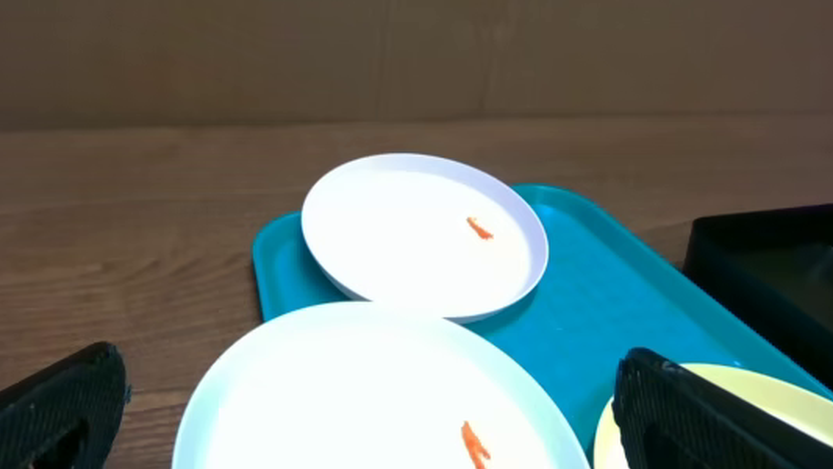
If a hook dragged the turquoise plastic tray at (613, 300) horizontally until it reached the nearer side edge of the picture, would it move left or right?

Right

Which half of the photo could you skip when looking for the part of the turquoise plastic tray at (613, 300), left or right?

Left

